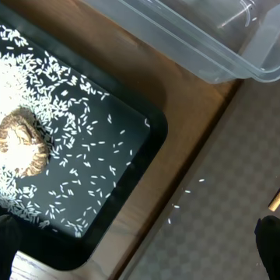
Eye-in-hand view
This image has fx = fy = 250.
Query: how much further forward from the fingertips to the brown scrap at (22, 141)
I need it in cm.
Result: 14.8 cm from the fingertips.
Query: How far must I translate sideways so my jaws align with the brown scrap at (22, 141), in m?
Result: Probably 0.113 m to the left.
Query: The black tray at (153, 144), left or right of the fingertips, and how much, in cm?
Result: 1.6 cm to the right.
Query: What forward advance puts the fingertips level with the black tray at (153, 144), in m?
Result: 0.181 m from the fingertips.
